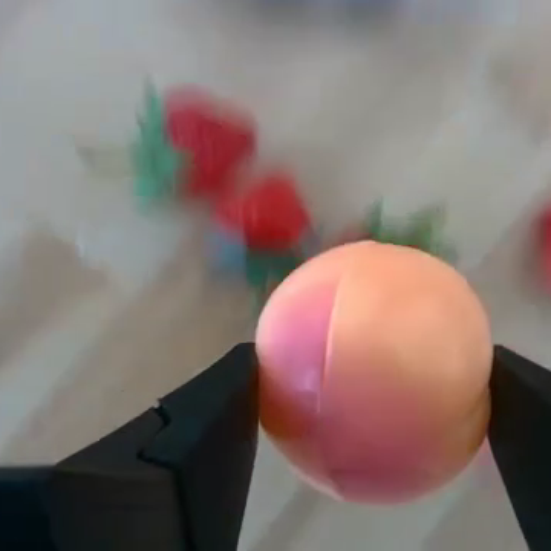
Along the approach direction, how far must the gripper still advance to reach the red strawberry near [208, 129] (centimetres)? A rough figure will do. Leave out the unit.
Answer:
8
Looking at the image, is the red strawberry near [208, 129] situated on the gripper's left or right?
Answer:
left
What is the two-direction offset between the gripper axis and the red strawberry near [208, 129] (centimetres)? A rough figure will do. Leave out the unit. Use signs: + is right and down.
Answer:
-5, -5
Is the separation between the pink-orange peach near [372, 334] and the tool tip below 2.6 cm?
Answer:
yes
